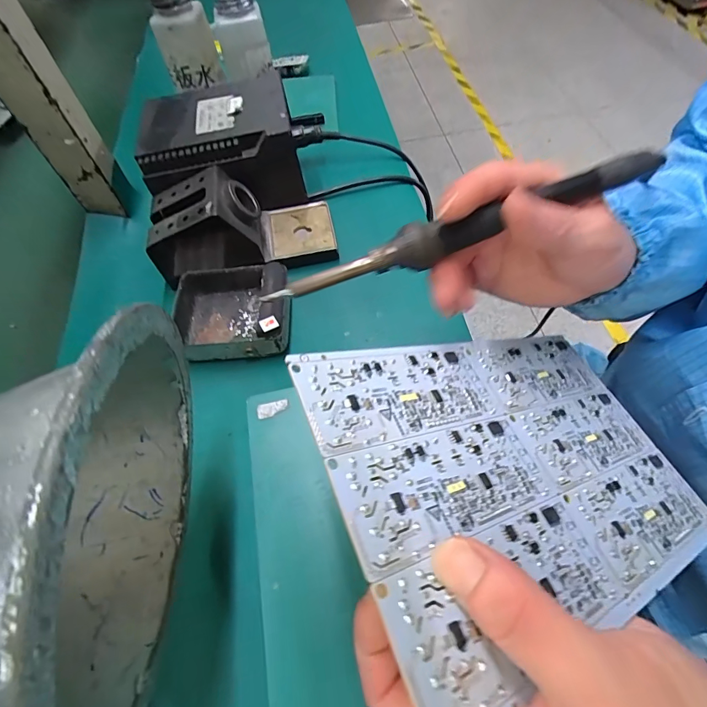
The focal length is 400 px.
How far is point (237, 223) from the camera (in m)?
0.33
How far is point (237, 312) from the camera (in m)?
0.32
